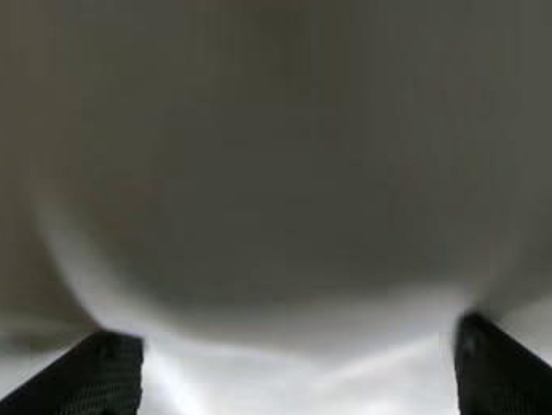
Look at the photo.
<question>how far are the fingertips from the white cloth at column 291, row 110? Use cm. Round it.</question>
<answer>4</answer>
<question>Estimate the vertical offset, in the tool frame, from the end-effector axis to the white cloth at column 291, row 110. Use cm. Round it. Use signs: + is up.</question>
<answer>4</answer>
